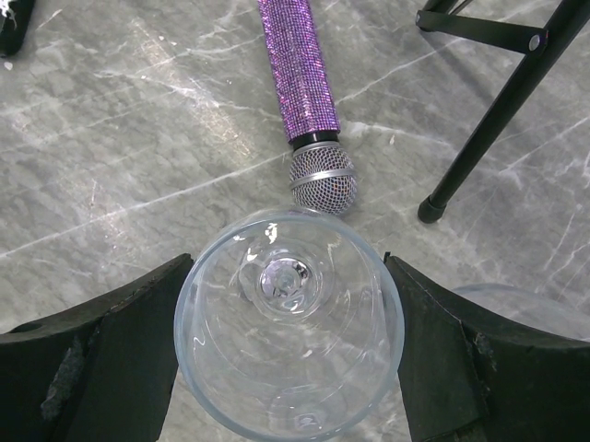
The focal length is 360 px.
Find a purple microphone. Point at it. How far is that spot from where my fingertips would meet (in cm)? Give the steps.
Where the fingertips would meet: at (288, 264), depth ≈ 14.9 cm
Purple microphone: at (323, 169), depth ≈ 25.1 cm
Ahead = object depth − fingertip depth = 25.1 − 14.9 = 10.2 cm
Right of the fingertips ≈ 2.0 cm
Down from the fingertips ≈ -5.2 cm
Distance = √(ahead² + right² + down²) = √(10.2² + 2.0² + (-5.2)²) = 11.6 cm
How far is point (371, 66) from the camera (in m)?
0.30
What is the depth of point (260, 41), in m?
0.30
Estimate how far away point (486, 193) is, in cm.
30.8
